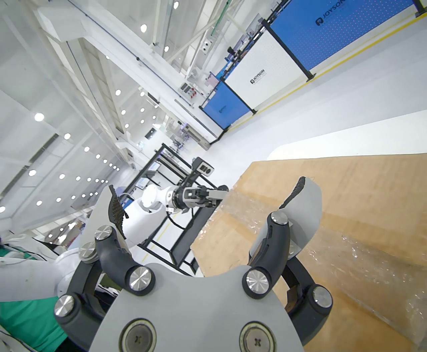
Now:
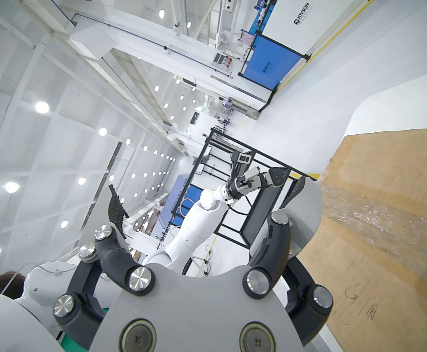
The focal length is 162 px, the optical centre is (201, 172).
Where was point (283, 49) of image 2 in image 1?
[241, 99]
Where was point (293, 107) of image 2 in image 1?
[240, 147]
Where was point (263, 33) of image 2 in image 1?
[225, 81]
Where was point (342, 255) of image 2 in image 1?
[232, 240]
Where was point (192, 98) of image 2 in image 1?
[152, 114]
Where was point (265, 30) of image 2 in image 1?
[227, 79]
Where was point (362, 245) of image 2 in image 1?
[245, 230]
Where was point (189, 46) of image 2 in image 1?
[161, 66]
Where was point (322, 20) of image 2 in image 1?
[273, 87]
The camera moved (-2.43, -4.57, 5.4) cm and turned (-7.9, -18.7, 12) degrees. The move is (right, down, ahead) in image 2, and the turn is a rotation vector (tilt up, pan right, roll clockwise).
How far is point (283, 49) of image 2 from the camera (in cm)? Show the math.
Same point in image 1: (241, 99)
Lens distortion: too large to triangulate
Estimated depth: about 280.7 cm
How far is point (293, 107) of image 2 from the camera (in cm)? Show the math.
Same point in image 1: (240, 147)
Lens distortion: too large to triangulate
Estimated depth: about 252.5 cm
